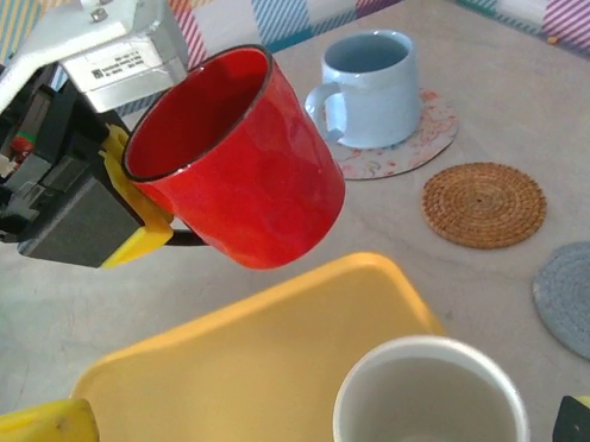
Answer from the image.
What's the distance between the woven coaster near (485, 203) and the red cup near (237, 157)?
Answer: 286 mm.
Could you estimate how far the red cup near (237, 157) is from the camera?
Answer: 198 mm.
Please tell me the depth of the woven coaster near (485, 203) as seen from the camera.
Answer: 408 mm.
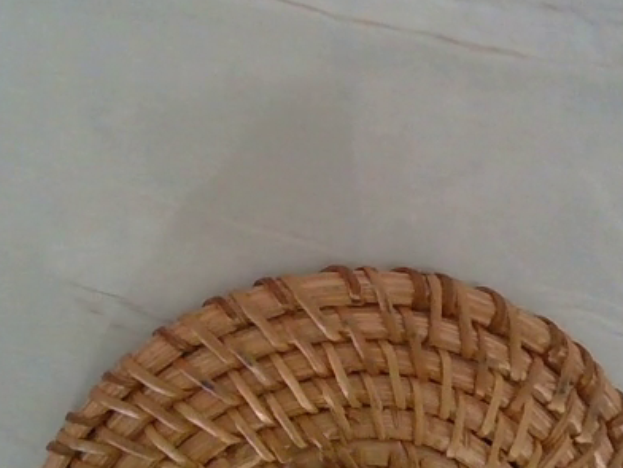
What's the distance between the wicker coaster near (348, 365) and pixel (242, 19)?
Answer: 49 mm.
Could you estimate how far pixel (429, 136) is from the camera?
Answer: 90 mm.
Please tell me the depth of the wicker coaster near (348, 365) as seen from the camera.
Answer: 86 mm.
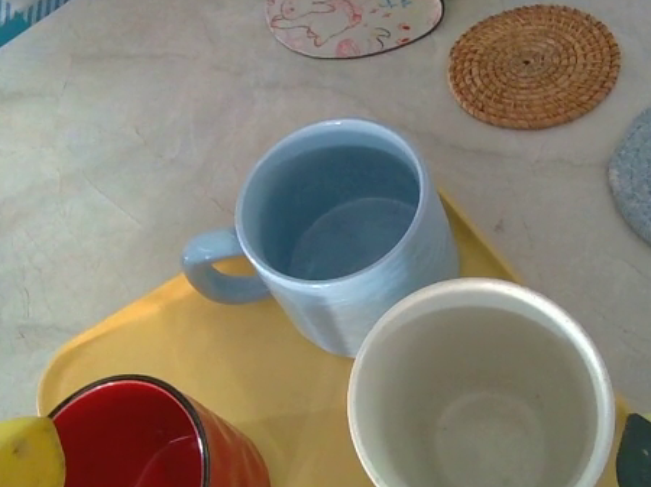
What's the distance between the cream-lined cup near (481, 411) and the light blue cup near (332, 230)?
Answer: 132 mm.
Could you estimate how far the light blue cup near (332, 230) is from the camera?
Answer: 339 mm.
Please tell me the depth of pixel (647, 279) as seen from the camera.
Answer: 286 mm.
